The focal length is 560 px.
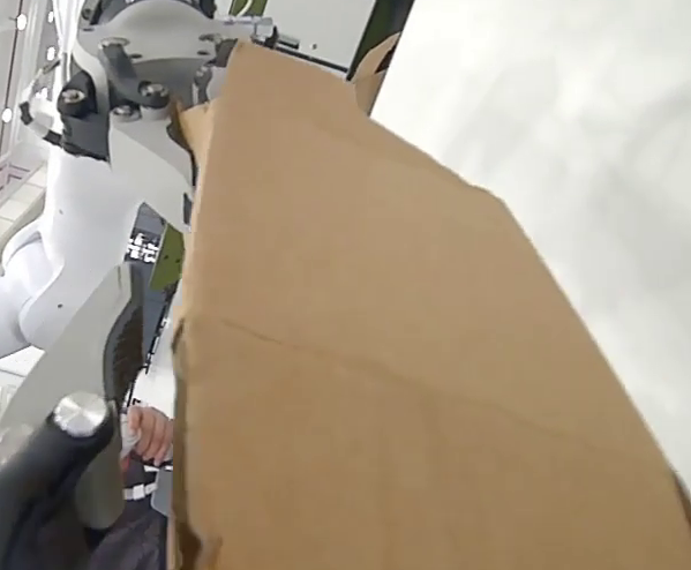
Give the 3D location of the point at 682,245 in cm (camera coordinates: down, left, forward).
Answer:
(-1.7, -13.5, 25.9)

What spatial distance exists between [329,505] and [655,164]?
0.872 ft

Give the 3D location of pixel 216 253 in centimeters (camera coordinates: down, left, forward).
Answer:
(-0.6, 2.2, 9.0)

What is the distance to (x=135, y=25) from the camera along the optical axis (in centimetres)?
20.3

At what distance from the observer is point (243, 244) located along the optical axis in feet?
0.315

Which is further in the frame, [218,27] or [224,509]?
[218,27]

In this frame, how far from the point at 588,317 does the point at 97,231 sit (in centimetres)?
32.5

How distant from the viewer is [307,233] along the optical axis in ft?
0.353

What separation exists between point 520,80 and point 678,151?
14.3 cm

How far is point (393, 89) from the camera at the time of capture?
1.937 ft

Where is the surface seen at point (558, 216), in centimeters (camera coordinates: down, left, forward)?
(-3.8, -11.1, 33.0)

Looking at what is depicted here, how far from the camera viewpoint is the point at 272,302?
0.087 m

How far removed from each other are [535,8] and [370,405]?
0.385 m

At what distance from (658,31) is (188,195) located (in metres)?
0.257

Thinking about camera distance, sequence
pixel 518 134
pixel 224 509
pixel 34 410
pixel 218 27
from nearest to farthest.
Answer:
pixel 224 509 < pixel 34 410 < pixel 218 27 < pixel 518 134

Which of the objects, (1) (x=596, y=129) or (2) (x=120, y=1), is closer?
(2) (x=120, y=1)

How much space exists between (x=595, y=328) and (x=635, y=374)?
0.032 meters

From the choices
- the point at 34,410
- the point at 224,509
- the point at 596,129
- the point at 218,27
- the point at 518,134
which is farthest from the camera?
the point at 518,134

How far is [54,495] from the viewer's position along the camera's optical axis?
0.224ft

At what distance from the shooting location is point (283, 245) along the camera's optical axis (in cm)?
10.1

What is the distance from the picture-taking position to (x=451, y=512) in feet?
0.245

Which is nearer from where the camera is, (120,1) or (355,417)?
(355,417)

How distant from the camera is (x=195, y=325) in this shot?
7.5cm
